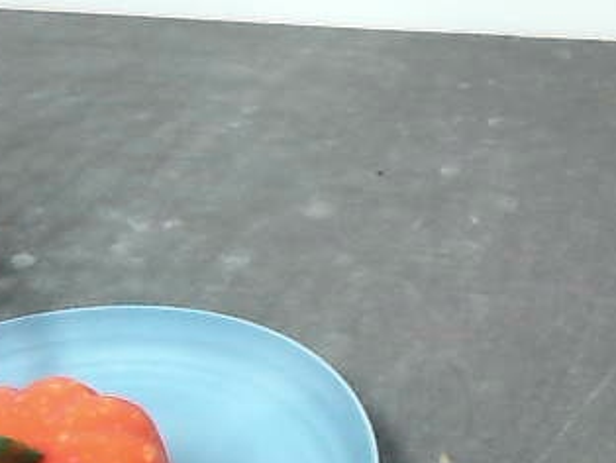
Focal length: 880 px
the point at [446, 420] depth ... 31.9 cm
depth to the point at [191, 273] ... 42.6 cm
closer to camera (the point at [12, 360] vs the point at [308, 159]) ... the point at [12, 360]
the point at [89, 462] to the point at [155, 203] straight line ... 27.3 cm
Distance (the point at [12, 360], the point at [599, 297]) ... 24.3 cm
